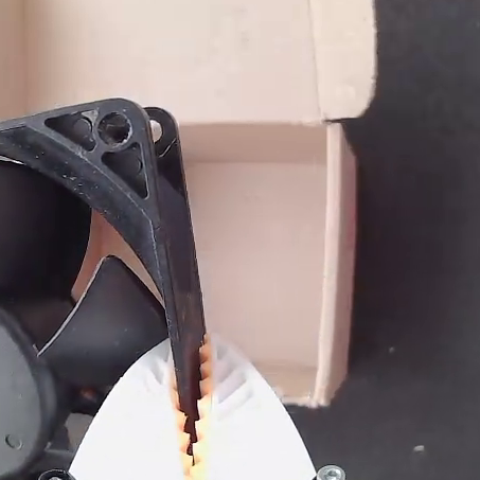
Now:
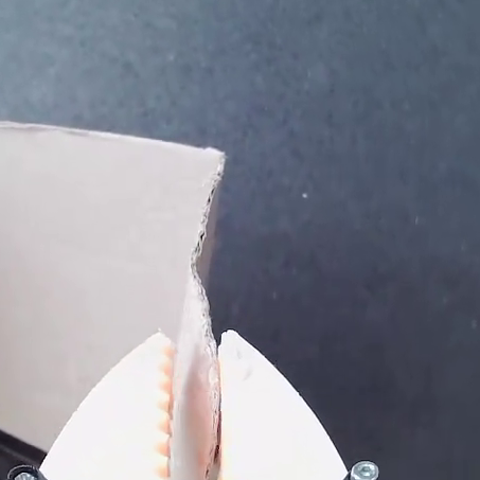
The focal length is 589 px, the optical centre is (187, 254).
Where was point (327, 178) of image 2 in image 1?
out of view
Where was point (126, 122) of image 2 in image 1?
out of view
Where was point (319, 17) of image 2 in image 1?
out of view
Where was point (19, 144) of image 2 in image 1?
out of view
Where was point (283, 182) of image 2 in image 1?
out of view
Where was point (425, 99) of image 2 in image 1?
out of view
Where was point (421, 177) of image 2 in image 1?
out of view
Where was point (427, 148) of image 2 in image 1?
out of view
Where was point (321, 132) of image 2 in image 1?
out of view
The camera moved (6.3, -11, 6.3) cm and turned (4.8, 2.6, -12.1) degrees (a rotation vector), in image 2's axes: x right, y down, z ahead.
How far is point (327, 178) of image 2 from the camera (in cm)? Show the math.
Match in image 1: out of view, so can't triangulate
Depth by eye: about 29.7 cm
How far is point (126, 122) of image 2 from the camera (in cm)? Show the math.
Match in image 1: out of view, so can't triangulate
Depth by eye: about 34.0 cm
